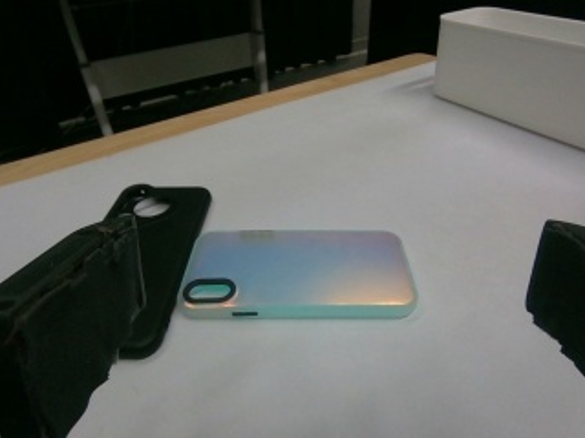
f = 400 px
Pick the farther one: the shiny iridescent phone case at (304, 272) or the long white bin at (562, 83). long white bin
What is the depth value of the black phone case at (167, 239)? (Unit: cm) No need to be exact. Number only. 29
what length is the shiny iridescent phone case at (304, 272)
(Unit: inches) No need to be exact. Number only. 6
